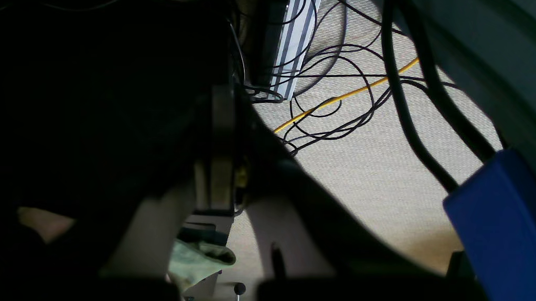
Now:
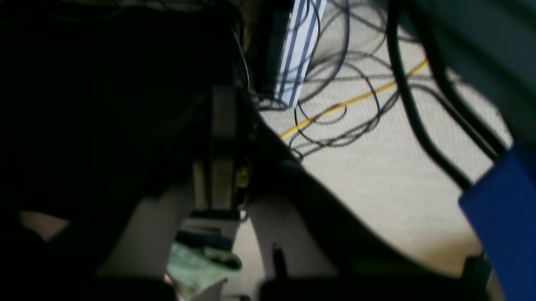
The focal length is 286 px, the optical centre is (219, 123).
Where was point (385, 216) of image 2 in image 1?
[377, 207]
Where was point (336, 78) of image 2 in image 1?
[332, 71]
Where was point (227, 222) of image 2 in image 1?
[222, 218]
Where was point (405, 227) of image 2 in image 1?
[396, 218]
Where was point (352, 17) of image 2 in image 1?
[349, 9]
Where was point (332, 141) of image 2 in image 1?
[327, 134]
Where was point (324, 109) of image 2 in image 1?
[319, 102]
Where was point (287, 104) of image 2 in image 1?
[283, 97]
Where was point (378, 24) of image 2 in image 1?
[375, 18]
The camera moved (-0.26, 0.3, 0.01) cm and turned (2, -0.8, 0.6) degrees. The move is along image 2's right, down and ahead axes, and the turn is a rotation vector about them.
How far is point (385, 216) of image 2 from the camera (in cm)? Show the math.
In image 1: (377, 207)
Lens distortion: small
With the camera's turn undone = (377, 207) rotated by (-2, 0.8, -0.6) degrees = (385, 217)
Shift in y = 217 - 216 = 1 px, too small to triangulate
Depth by eye ≈ 100.9 cm
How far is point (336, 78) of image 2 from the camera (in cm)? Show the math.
In image 1: (332, 71)
Lens distortion: small
With the camera's turn undone = (332, 71) rotated by (-2, 0.8, -0.6) degrees = (335, 80)
Shift in y = 80 - 78 = 2 px, too small to triangulate
Depth by eye ≈ 69.0 cm
